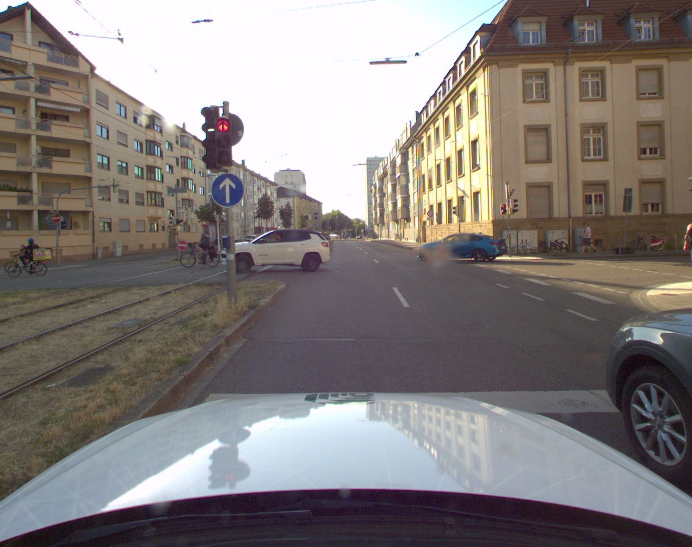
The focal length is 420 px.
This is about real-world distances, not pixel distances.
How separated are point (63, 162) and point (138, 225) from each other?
12115 mm

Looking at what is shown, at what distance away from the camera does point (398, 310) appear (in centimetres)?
833

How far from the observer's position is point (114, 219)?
125ft

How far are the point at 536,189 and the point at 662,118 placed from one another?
825 cm

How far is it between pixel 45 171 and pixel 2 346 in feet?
104

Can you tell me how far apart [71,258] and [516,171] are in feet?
107

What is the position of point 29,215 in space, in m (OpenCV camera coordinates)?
(-23.81, -4.30, 30.83)

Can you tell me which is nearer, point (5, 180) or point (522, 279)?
point (522, 279)

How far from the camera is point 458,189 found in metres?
31.5

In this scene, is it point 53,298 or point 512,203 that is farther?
point 512,203

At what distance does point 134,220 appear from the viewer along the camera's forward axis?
41.9 metres

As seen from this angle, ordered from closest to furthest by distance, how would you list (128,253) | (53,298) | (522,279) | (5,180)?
(53,298)
(522,279)
(5,180)
(128,253)

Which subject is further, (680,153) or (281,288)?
(680,153)

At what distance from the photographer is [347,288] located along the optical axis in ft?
37.5

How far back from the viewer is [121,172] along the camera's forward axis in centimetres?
3938

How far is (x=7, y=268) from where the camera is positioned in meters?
27.6

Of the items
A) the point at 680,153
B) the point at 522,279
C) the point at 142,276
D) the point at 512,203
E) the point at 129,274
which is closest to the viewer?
the point at 522,279

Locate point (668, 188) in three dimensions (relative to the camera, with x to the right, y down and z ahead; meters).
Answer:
(18.81, -4.95, 24.91)

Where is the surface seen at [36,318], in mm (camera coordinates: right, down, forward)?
(-5853, 832, 7951)

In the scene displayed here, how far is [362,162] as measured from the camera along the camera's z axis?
41.8 m

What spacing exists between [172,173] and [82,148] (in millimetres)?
17767

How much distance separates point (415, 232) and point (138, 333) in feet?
145

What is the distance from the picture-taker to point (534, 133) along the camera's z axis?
2479cm
